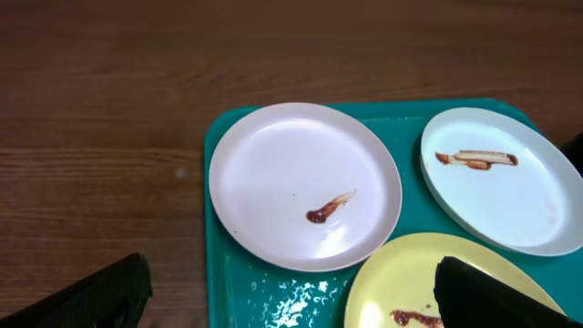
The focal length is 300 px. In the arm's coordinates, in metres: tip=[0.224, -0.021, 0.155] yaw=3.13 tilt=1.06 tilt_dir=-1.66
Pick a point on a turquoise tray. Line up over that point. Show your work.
Turquoise tray: pixel (264, 295)
Spot straight below the gripper: (262, 324)
Error right in the image ≈ 0.001 m
Error up in the image ≈ 0.021 m
Image right, in the arm's axes = (cos(yaw), sin(yaw)) = (cos(3.13), sin(3.13)) = (-1.000, 0.012)
Image up, in the arm's axes = (-sin(yaw), cos(yaw)) = (-0.012, -1.000)
Move = error right × image right + error up × image up = 0.001 × (-1.000, 0.012) + 0.021 × (-0.012, -1.000) = (-0.001, -0.021) m
Target = tip + move = (0.224, -0.021) + (-0.001, -0.021) = (0.223, -0.042) m
Length of the move = √((-0.001)² + (-0.021)²) = 0.021 m
Lined up to begin with (within 0.02 m)? 0.021 ≥ 0.02, so no
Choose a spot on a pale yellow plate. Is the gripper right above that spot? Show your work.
Pale yellow plate: pixel (395, 277)
Spot straight below the gripper: (262, 324)
Error right in the image ≈ 0.114 m
Error up in the image ≈ 0.038 m
Image right, in the arm's axes = (cos(yaw), sin(yaw)) = (cos(3.13), sin(3.13)) = (-1.000, 0.012)
Image up, in the arm's axes = (-sin(yaw), cos(yaw)) = (-0.012, -1.000)
Move = error right × image right + error up × image up = 0.114 × (-1.000, 0.012) + 0.038 × (-0.012, -1.000) = (-0.114, -0.037) m
Target = tip + move = (0.224, -0.021) + (-0.114, -0.037) = (0.110, -0.058) m
Length of the move = √((-0.114)² + (-0.037)²) = 0.120 m
Lined up (within 0.02 m)? 0.120 ≥ 0.02, so no
